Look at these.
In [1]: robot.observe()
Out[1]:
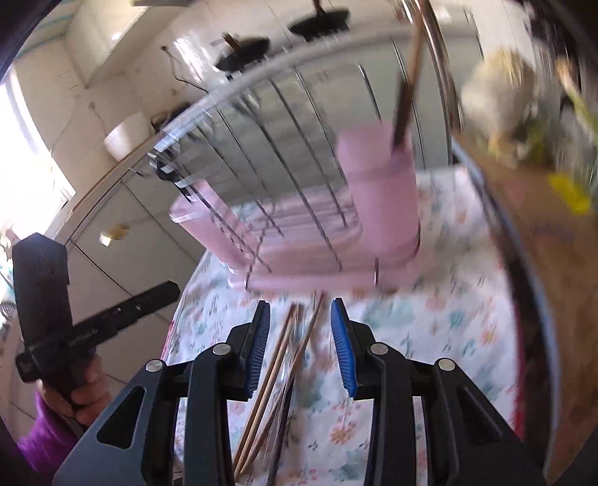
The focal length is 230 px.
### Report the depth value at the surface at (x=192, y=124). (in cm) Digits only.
91.9

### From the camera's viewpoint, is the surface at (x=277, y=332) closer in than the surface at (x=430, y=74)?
Yes.

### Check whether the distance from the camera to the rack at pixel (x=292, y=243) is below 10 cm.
No.

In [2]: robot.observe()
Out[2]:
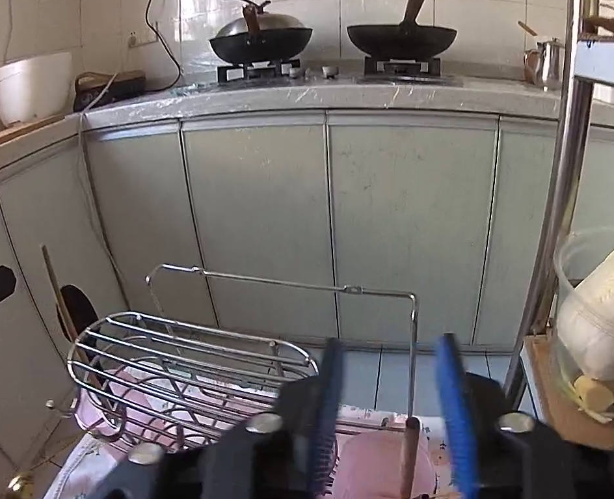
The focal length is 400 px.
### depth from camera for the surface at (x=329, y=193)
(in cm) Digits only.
98.0

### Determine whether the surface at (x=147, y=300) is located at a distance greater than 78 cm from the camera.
Yes.

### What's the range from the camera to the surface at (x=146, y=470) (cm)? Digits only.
6.7

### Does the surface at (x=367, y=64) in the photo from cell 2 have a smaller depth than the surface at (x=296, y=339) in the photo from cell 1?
No.

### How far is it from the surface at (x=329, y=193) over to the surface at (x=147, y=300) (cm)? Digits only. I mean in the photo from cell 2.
78.8

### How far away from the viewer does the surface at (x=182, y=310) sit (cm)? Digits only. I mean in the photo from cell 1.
36.9

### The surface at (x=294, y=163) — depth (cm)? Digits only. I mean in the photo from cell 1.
104.0

